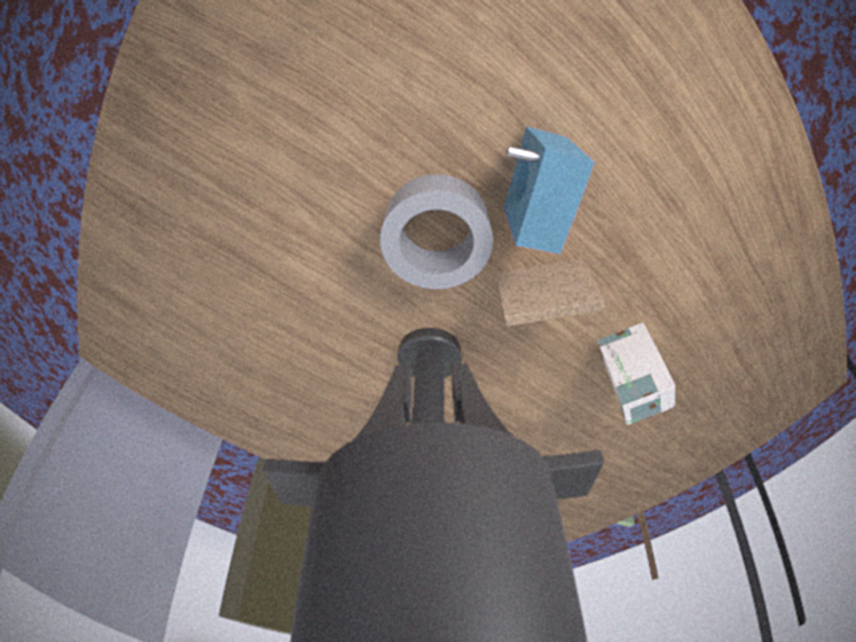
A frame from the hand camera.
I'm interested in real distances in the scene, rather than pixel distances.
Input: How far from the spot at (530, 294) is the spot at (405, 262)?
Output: 140 mm
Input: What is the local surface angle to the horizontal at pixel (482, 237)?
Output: 1°
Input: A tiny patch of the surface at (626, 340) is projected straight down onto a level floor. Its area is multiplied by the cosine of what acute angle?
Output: 90°
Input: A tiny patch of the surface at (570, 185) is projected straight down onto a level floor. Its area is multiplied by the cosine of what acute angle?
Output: 0°
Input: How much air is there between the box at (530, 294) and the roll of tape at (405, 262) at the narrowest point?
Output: 40 mm
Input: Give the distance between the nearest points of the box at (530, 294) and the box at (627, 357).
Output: 134 mm
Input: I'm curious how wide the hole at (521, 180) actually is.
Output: 41 mm
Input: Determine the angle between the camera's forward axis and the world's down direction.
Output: 41°
